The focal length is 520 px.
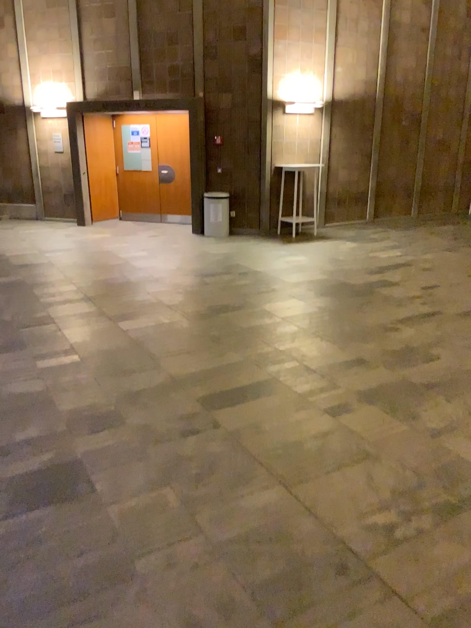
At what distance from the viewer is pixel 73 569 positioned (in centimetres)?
191

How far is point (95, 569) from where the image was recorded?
1.91 meters

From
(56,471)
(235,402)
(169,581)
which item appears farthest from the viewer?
(235,402)

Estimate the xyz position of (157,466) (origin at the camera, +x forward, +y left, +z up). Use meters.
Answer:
(2.52, 0.37, -0.77)

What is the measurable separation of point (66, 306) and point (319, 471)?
3225mm

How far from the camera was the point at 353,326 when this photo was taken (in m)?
4.41

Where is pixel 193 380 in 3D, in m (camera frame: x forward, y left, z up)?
(3.44, 0.27, -0.48)

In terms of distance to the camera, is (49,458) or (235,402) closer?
(49,458)

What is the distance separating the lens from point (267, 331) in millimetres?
4316

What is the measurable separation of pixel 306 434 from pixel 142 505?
0.98 m

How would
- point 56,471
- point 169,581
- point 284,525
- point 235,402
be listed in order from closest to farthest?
point 169,581 < point 284,525 < point 56,471 < point 235,402

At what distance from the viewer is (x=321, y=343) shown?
4.05m

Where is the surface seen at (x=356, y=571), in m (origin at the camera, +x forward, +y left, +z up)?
(1.90, -0.44, -0.97)

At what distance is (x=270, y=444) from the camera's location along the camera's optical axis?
2707 mm

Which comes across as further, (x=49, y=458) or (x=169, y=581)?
(x=49, y=458)

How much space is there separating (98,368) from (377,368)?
76.4 inches

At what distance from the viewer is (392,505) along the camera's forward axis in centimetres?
225

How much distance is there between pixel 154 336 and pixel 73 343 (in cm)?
63

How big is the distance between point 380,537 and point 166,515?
874mm

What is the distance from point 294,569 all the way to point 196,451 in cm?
87

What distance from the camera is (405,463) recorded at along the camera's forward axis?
8.35ft

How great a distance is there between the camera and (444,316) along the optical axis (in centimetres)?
458
